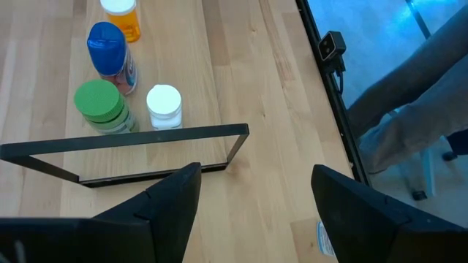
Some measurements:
(1) Turned upside down by a half turn, would the image show the ribbed cap seen at <99, 101> in its left half?
Solution: no
(2) Which sideways error, right or left from the camera's view, does the gripper have when the blue-capped bottle seen at <107, 47> is the reference?
Solution: right
(3) Would tapping the ribbed cap seen at <99, 101> from the right move it closer to the middle of the image?
Solution: no
